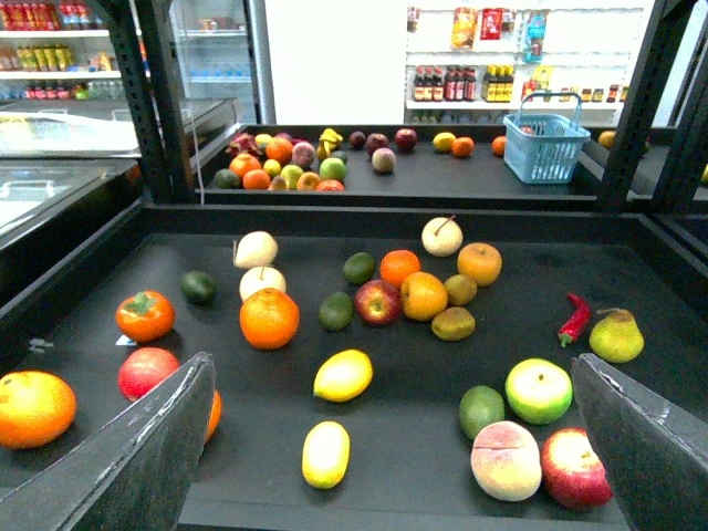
* **the lemon near (342,375) depth (from camera):** 608 mm
* **which nearer the green lime near (481,412) vs the point at (337,269):** The green lime near (481,412)
* **measured distance the point at (339,147) to the lemon near (342,375):** 1291 mm
